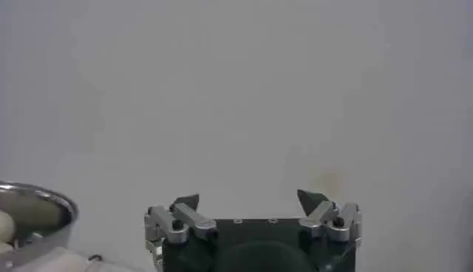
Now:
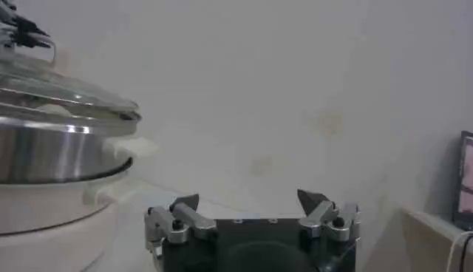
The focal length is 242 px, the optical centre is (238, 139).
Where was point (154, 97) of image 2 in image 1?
[129, 168]
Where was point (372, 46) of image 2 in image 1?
[365, 90]
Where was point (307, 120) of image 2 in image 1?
[299, 180]
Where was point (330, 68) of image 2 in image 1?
[319, 119]
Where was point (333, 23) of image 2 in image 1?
[316, 70]
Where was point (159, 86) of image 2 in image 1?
[133, 155]
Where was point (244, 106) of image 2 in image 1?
[226, 171]
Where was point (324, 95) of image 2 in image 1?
[317, 151]
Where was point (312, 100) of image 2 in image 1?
[303, 158]
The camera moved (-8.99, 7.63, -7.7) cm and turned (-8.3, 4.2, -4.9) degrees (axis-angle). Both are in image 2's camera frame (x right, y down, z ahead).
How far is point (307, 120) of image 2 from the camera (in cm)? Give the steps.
In image 1: (299, 180)
Lens distortion: small
Corrected for the turn = (299, 180) rotated by (8.3, -4.2, 4.9) degrees = (278, 148)
Disparity in x = 278 − 307 = -29 px
Pixels from centre = 278 − 238 = 40 px
Depth = (focal length × move right − pixels from centre × move ahead) / disparity = (242 × (-8.99) − 40 × (-7.7)) / (-29) = (-2175.58 − (-308)) / (-29) = -1867.58 / (-29) = 64.4 cm
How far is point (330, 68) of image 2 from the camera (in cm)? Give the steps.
In image 1: (319, 119)
Lens distortion: small
Corrected for the turn = (319, 119) rotated by (8.3, -4.2, 4.9) degrees = (304, 90)
Disparity in x = 304 − 330 = -26 px
Pixels from centre = 304 − 238 = 66 px
Depth = (focal length × move right − pixels from centre × move ahead) / disparity = (242 × (-8.99) − 66 × (-7.7)) / (-26) = (-2175.58 − (-508.2)) / (-26) = -1667.38 / (-26) = 64.1 cm
